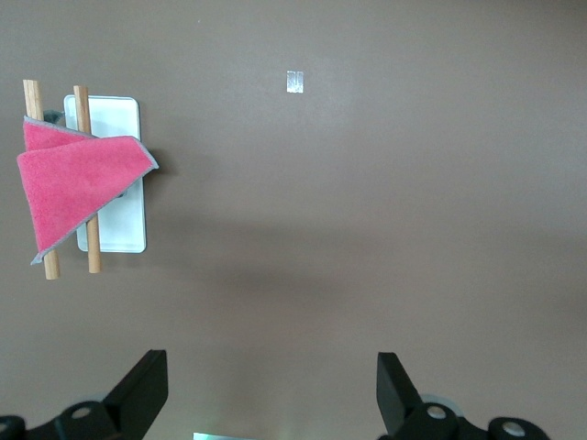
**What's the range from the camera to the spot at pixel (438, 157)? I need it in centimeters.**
55.3 cm

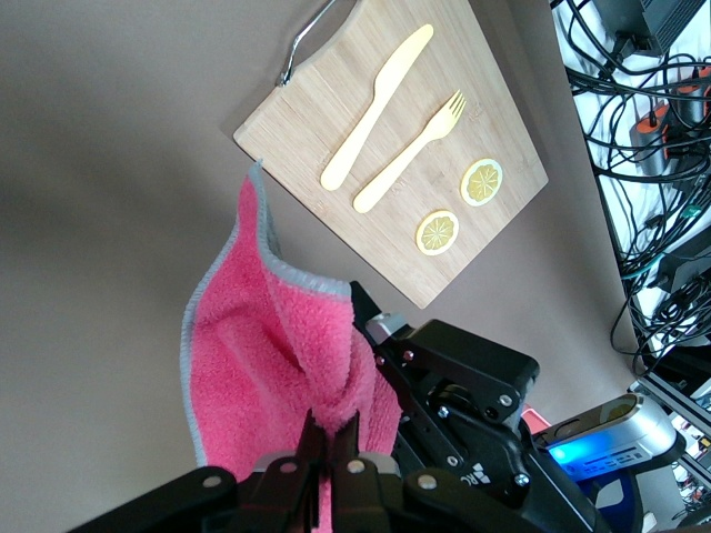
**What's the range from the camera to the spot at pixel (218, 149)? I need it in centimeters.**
37.0 cm

